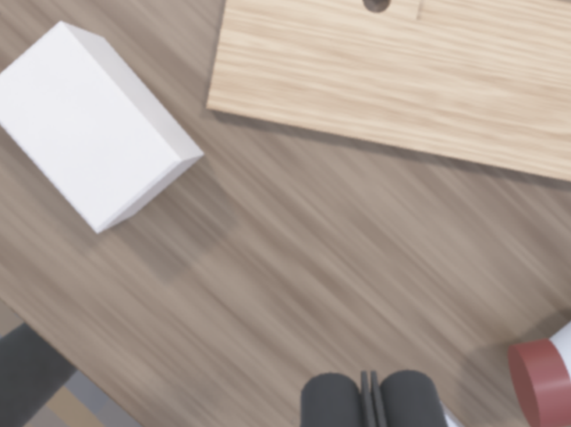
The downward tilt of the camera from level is 80°.
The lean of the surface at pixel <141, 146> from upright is 90°.
